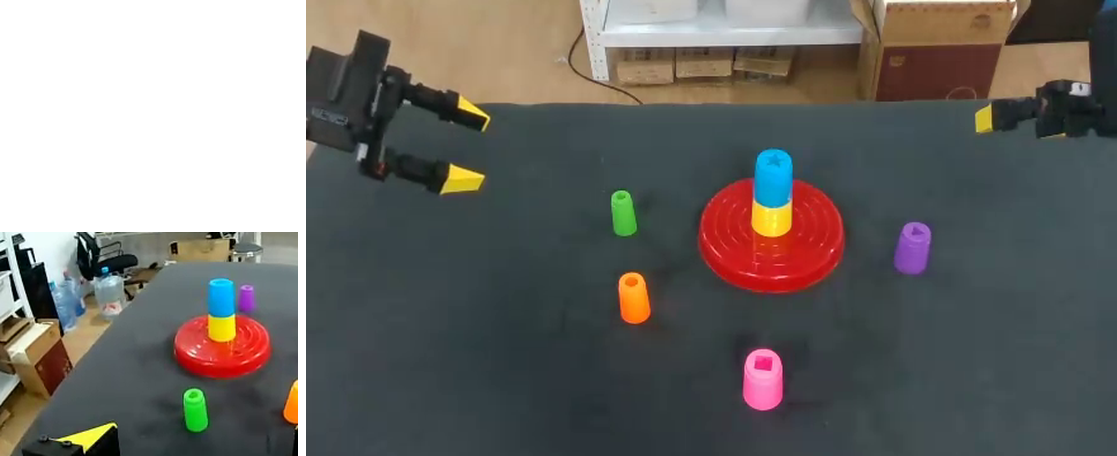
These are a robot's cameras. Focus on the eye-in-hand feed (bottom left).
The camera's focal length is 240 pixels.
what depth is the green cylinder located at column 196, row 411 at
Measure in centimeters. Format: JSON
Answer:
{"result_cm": 27.3}
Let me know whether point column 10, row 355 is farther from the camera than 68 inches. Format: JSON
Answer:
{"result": false}
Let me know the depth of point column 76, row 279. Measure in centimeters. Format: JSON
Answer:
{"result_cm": 257.0}
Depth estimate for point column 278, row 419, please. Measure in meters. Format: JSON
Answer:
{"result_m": 0.271}
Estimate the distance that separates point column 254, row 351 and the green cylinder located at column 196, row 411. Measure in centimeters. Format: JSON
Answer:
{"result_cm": 16.3}
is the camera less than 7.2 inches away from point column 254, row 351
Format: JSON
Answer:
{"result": false}
